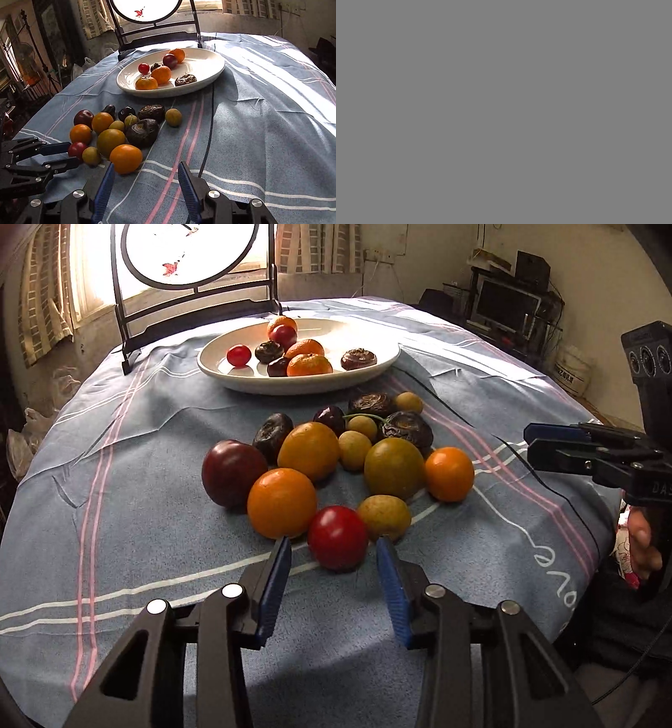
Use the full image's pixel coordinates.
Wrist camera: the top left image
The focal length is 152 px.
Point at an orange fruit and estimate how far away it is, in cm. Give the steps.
Pixel: (126, 158)
Endpoints: (119, 145), (133, 171)
Apparent size = sqrt((133 - 119)^2 + (171 - 145)^2) = 30 px
Actual size ≈ 3.5 cm
Distance = focal length * actual size / apparent size = 152 * 3.5 / 30 = 17.7 cm
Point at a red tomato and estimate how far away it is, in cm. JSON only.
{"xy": [77, 149], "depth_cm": 20.8}
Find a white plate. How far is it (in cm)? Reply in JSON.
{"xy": [170, 92], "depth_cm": 24.9}
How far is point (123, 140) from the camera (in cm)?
20.2
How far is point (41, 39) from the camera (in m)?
1.448
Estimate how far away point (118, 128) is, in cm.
22.7
